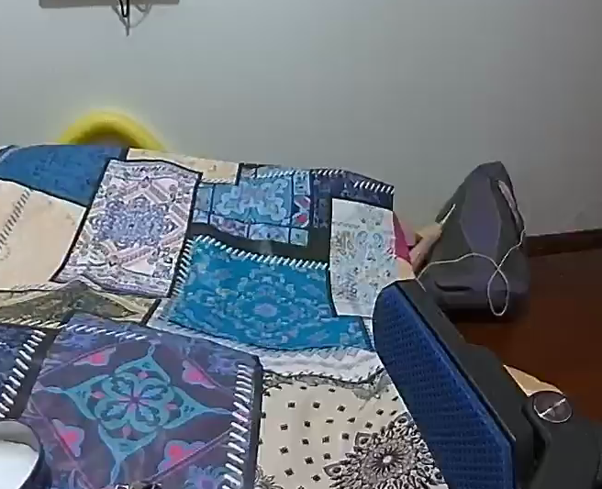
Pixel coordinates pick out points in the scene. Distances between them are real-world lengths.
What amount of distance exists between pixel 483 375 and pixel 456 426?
0.010 meters

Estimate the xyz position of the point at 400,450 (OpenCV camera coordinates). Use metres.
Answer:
(0.086, 0.161, 0.423)

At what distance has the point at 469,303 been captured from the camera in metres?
1.555

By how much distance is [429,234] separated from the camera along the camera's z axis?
1.712m

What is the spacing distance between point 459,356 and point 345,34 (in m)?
1.596

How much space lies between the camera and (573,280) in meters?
1.862

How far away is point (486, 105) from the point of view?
5.681ft

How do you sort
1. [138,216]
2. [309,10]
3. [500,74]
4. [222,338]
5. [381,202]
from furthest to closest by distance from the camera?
[500,74] → [309,10] → [381,202] → [138,216] → [222,338]

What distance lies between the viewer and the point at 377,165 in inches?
69.75

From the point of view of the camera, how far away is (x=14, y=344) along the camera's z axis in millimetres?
489

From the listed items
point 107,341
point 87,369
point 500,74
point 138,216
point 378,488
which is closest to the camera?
point 378,488

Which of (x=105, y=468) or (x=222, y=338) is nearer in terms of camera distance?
(x=105, y=468)

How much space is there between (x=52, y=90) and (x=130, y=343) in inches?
50.51

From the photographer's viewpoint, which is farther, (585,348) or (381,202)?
(585,348)

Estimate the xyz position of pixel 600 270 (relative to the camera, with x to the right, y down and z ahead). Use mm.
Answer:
(1134, 150, 1915)

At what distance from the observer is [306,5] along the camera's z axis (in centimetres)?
152.4

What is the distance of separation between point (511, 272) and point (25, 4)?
1629 mm

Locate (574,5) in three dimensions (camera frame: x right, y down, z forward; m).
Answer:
(0.968, -0.704, 1.630)

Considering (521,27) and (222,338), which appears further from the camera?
(521,27)

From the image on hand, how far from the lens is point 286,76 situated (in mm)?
1610

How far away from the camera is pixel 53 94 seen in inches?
60.56

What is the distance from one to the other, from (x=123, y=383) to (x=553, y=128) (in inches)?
69.05

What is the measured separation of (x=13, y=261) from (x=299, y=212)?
460 mm
